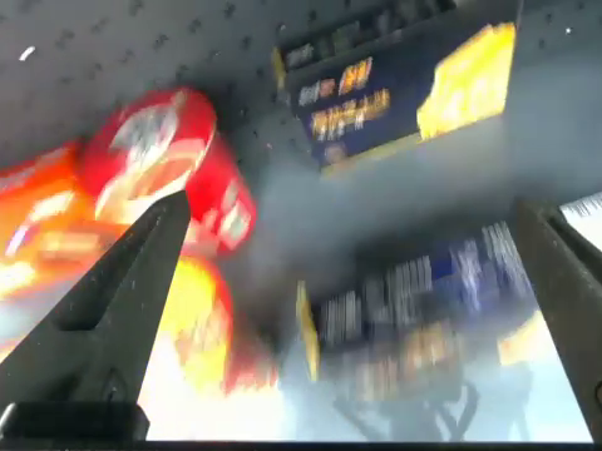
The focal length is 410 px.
<question>Please tell me whether pixel (411, 237) or pixel (468, 326) is farther from the camera.</question>
<answer>pixel (411, 237)</answer>
<question>Which sits closer to the camera, pixel (405, 395) or pixel (161, 259), in this frame?</question>
<answer>pixel (161, 259)</answer>
<question>ok so pixel (380, 420) and pixel (223, 226), which one is further away from the camera in this shot</question>
<answer>pixel (223, 226)</answer>
<question>Could you estimate how far pixel (255, 267) is from the camera in mm?</question>
<answer>335</answer>
<question>How far apart are pixel (223, 226) and pixel (411, 237) in real space, point to point in mm?</question>
<answer>142</answer>
